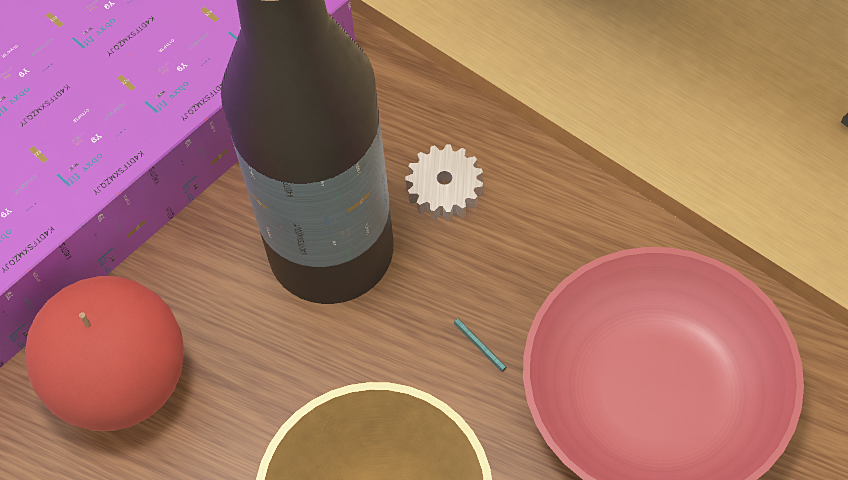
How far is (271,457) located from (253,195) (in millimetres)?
118

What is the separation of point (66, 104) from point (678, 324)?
0.30 metres

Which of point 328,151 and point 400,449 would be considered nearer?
point 328,151

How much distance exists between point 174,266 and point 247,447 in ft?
0.32

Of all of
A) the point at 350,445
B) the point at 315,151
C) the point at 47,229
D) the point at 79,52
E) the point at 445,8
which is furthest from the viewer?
the point at 445,8

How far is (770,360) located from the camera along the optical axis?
24.46 inches

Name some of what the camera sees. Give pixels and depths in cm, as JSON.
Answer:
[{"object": "gear", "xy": [447, 194], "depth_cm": 67.0}]

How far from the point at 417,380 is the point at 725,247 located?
0.16m

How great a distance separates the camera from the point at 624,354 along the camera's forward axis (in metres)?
0.64

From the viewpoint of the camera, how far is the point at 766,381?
0.62m

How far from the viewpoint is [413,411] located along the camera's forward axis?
545mm

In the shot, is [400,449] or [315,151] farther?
[400,449]

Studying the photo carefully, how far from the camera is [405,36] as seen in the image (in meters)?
0.71

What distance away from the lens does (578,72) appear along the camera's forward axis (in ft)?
2.27

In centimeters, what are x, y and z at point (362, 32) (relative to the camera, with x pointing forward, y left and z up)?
(72.5, 3.2, 10.6)

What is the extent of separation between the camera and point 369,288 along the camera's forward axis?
658mm

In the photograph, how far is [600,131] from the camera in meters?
0.68

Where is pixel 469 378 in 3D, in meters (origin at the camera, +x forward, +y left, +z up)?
(0.638, -0.021, -0.062)
